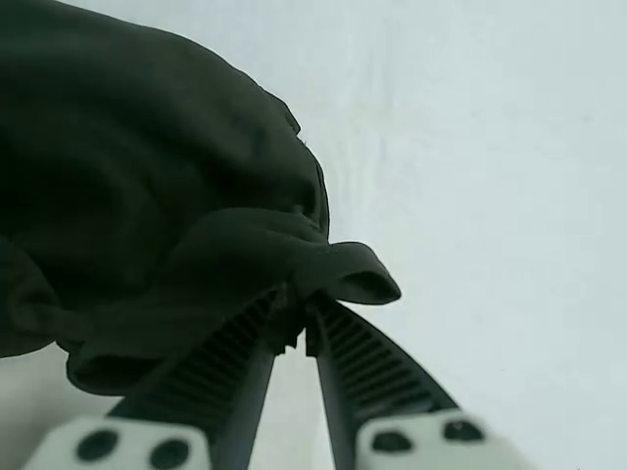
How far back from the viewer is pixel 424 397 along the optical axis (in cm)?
8.8

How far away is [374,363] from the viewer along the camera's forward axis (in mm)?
97

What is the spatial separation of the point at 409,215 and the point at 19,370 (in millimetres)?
209

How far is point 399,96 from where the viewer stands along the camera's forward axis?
24.2cm

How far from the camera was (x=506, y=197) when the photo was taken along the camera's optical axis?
0.254 meters

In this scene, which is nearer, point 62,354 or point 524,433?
point 62,354

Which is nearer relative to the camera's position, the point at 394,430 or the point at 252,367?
the point at 394,430

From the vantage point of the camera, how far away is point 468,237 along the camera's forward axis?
0.820ft

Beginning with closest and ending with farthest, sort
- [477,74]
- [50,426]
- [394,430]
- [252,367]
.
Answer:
1. [394,430]
2. [252,367]
3. [50,426]
4. [477,74]

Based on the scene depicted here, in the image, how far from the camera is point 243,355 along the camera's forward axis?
0.101 metres

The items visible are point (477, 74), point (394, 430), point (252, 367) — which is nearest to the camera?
point (394, 430)

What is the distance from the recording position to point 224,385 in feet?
0.301

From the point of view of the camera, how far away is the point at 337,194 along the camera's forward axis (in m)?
0.236

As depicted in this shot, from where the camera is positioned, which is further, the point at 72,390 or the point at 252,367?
the point at 72,390

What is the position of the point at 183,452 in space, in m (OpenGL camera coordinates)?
(-0.022, -0.035, -0.071)

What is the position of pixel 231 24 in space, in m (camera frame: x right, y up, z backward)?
(-0.046, 0.107, -0.225)

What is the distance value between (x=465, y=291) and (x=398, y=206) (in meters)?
0.062

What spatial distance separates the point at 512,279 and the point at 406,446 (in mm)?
205

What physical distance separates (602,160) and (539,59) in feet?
0.233

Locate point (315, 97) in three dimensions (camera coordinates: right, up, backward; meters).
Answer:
(-0.004, 0.073, -0.233)

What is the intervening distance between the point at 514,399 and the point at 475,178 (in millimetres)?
129

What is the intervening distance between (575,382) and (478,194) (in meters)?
0.127

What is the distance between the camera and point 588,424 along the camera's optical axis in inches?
10.42
